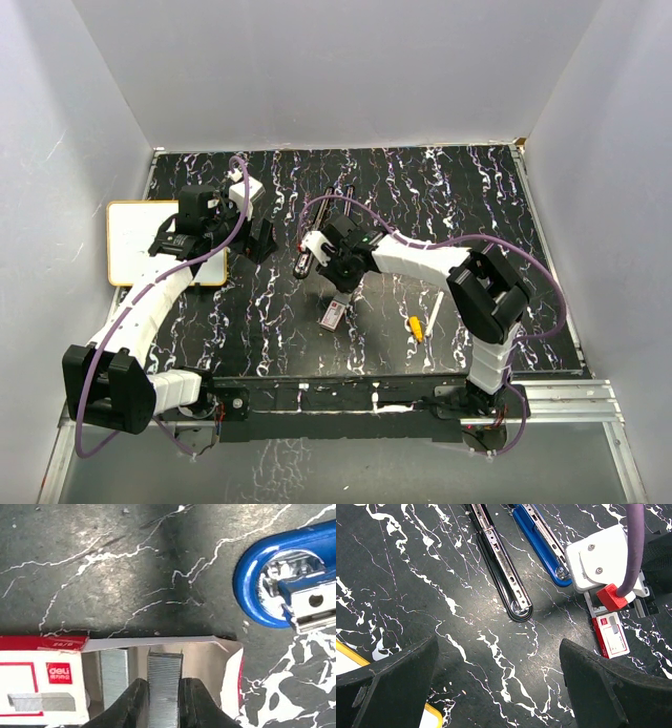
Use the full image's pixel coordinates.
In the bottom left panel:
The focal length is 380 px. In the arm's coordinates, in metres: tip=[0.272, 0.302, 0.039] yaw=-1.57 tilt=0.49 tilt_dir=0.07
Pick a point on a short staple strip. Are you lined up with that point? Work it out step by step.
Short staple strip: pixel (164, 664)
Where the gripper would land: (167, 672)
Offset right in the image: about -0.001 m
Offset up in the image: about 0.003 m
Image right, in the arm's axes = (cos(yaw), sin(yaw)) = (cos(-1.57), sin(-1.57)) = (0.001, -1.000)
Image up, in the arm's axes = (-sin(yaw), cos(yaw)) = (1.000, 0.001)
Move = offset right * image right + offset up * image up = -0.001 * (0.001, -1.000) + 0.003 * (1.000, 0.001) = (0.003, 0.001) m
Target = tip + move = (0.272, 0.302) + (0.003, 0.001) = (0.275, 0.303) m
Length of the move = sqrt(0.003^2 + 0.001^2) = 0.003 m
Lined up (within 0.02 m)? 0.003 < 0.02, so yes
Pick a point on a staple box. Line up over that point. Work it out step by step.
Staple box: pixel (0, 687)
Where the gripper would land: (167, 672)
Offset right in the image: about -0.069 m
Offset up in the image: about -0.006 m
Image right, in the arm's axes = (cos(yaw), sin(yaw)) = (cos(-1.57), sin(-1.57)) = (0.001, -1.000)
Image up, in the arm's axes = (-sin(yaw), cos(yaw)) = (1.000, 0.001)
Move = offset right * image right + offset up * image up = -0.069 * (0.001, -1.000) + (-0.006) * (1.000, 0.001) = (-0.006, 0.069) m
Target = tip + move = (0.272, 0.302) + (-0.006, 0.069) = (0.266, 0.371) m
Length of the move = sqrt((-0.006)^2 + 0.069^2) = 0.069 m
Lined up to begin with (within 0.02 m)? 0.069 >= 0.02, so no
